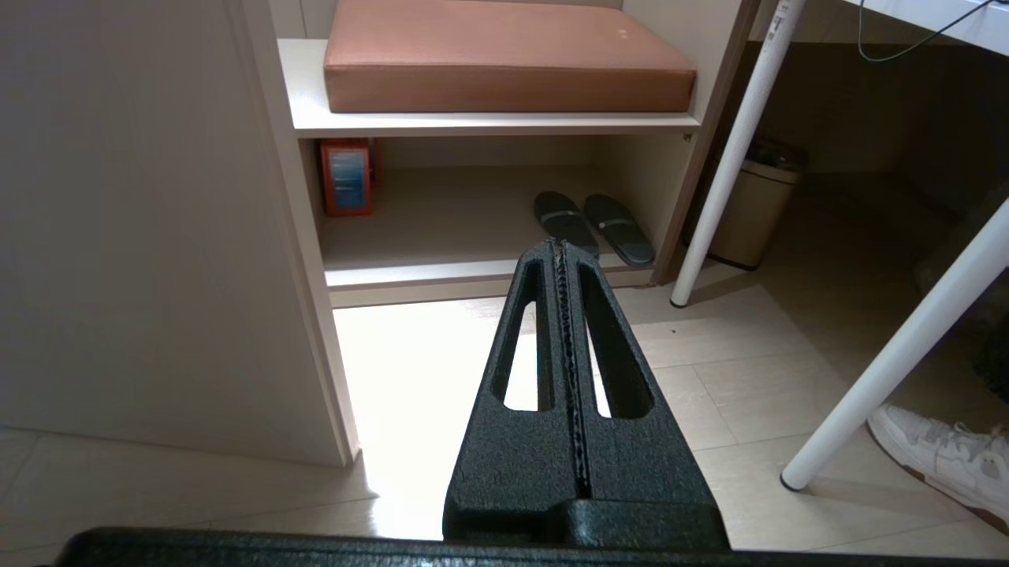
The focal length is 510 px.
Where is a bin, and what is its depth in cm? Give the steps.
Position in the image: (749, 213)
Opposite edges: (732, 266), (782, 144)
Size in pixels = √((782 − 732)² + (266 − 144)²) = 132 px
Actual size ≈ 32.6 cm
Distance from the camera = focal length × actual size / size in pixels = 510 × 32.6 / 132 = 126.0 cm
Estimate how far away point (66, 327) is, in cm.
66.1
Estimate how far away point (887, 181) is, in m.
1.747
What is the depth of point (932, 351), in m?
1.147
